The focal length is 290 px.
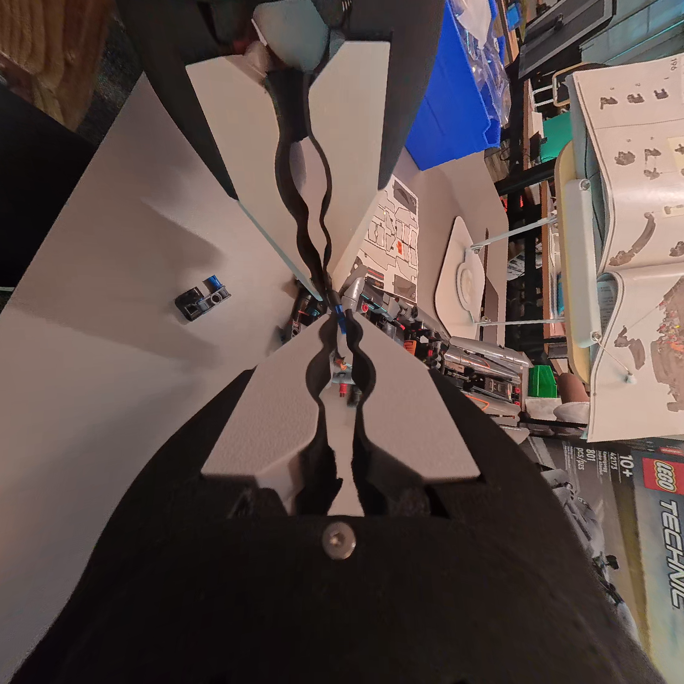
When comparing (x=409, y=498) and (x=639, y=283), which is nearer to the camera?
(x=409, y=498)

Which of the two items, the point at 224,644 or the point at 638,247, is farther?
the point at 638,247

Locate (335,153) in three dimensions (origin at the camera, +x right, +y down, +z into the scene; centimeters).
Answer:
(-0.2, -6.7, 10.3)

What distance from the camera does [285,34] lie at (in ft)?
0.31

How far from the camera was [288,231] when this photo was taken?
0.12 metres

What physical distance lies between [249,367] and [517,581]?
0.614 feet

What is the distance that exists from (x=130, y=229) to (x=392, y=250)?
268mm

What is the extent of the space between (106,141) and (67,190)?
24.5 centimetres

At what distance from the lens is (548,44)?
1166 millimetres

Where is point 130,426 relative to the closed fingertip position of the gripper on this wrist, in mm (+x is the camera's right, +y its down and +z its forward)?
(-113, 60, 1)

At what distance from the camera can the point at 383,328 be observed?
26.5 cm

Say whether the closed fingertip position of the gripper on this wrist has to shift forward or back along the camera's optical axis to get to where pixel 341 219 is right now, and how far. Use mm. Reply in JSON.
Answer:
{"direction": "back", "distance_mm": 32}

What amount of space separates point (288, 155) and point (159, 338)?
0.399ft

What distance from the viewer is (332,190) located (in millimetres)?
112

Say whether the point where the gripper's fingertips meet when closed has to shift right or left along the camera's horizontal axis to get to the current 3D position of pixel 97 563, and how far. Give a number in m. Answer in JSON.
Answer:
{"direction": "left", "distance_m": 0.043}

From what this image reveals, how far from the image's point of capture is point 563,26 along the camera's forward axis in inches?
44.57

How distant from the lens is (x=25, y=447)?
0.410 feet

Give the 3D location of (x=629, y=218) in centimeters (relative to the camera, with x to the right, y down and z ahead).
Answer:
(34.5, -14.8, 34.5)

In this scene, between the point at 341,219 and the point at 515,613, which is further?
the point at 341,219

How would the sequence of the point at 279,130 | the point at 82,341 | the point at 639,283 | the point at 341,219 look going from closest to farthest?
the point at 279,130 < the point at 341,219 < the point at 82,341 < the point at 639,283

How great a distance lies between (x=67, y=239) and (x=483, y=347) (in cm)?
36.1

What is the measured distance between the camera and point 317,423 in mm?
76

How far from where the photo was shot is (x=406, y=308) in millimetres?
304

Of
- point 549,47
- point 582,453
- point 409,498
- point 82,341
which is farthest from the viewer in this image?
point 549,47

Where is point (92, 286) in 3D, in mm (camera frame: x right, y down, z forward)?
(-126, -28, 145)

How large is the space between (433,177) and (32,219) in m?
0.51

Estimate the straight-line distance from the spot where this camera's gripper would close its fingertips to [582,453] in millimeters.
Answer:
511
